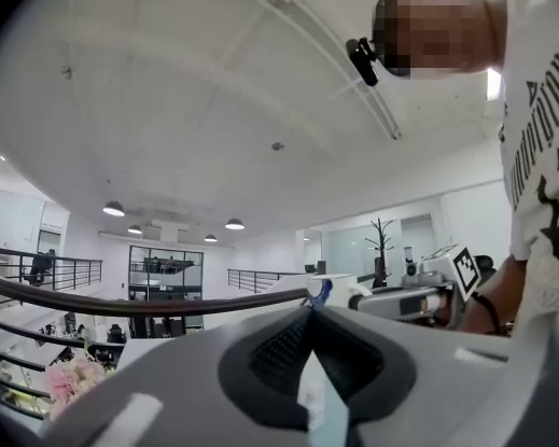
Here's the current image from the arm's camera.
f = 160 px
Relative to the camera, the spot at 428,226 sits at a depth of 520 cm.
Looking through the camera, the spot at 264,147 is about 342 cm away.
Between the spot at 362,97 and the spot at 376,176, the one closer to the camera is the spot at 362,97.
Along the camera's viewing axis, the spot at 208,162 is 394 cm out.
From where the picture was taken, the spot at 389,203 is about 249 cm away.
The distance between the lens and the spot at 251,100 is 226 cm.
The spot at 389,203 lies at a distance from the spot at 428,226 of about 515 cm.
